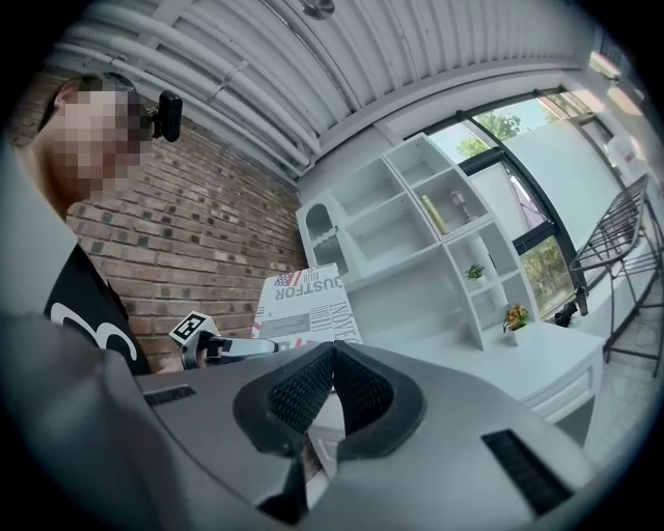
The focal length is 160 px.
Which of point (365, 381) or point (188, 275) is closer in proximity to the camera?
point (365, 381)

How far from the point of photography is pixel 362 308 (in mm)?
1046

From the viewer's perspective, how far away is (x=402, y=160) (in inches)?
33.21

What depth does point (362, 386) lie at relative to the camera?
0.072 m

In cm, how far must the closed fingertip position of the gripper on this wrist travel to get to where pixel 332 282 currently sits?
18.9

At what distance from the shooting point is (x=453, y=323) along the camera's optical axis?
2.497 ft

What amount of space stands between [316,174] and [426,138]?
112.4 centimetres

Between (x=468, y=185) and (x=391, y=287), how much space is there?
0.718 m

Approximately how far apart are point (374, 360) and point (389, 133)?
1.753m

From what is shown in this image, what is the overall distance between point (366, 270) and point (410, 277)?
0.977ft

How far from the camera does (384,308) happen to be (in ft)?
3.207

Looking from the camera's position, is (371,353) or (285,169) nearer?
(371,353)

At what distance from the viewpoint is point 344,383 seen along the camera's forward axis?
8.7 cm

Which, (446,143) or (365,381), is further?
(446,143)

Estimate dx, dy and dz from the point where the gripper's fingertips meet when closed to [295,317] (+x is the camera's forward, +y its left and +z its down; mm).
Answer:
(136, 54, 34)

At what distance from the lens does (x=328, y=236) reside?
0.901 metres

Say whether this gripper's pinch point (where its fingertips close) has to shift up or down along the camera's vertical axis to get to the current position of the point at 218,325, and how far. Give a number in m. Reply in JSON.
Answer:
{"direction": "down", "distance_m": 0.171}

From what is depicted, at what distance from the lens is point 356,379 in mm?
77

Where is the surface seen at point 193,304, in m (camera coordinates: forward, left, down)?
(0.432, 0.484, 0.141)

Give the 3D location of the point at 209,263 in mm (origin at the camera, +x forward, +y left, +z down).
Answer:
(543, 503, 0)

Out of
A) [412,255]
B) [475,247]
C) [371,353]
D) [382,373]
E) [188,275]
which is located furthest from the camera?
[475,247]

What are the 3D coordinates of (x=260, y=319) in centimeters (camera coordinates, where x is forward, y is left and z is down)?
(24.7, 12.3, 9.6)

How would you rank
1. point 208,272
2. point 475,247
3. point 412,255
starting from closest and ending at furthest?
point 208,272, point 412,255, point 475,247

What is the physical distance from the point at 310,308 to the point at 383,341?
89.5 cm

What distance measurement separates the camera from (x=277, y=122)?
1075 millimetres

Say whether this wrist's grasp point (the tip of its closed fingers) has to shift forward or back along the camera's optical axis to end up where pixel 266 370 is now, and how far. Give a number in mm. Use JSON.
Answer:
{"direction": "back", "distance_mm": 41}

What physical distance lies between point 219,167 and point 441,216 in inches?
54.05
